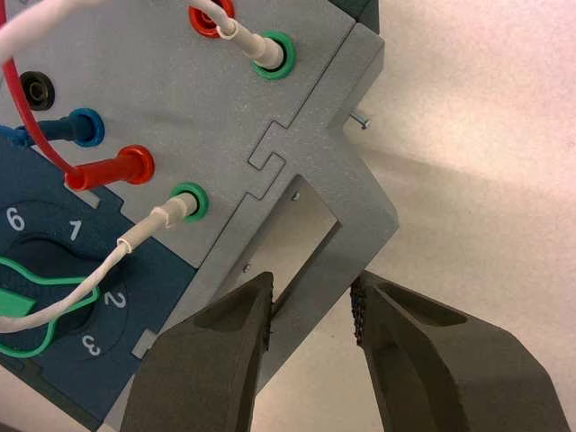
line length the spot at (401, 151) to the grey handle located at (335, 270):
95 mm
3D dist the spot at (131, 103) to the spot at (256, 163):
49 mm
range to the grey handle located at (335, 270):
124 mm
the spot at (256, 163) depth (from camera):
129 mm
